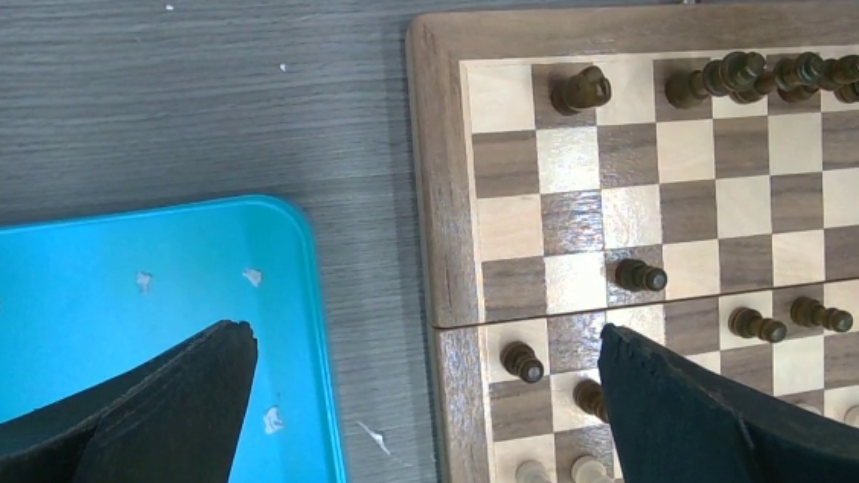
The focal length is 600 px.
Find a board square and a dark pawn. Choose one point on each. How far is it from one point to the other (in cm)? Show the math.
Board square: at (570, 214), depth ≈ 28.3 cm
Dark pawn: at (520, 361), depth ≈ 27.1 cm
Gap across the image ≈ 7.2 cm
Depth gap = 28.3 − 27.1 = 1.2 cm
Total distance = √(gap across the image² + depth gap²) = √(7.2² + 1.2²) = 7.3 cm
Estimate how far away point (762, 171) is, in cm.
29.9
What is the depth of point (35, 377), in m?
0.271
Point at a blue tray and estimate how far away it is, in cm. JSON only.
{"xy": [60, 305], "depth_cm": 27.1}
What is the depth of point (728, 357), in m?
0.305
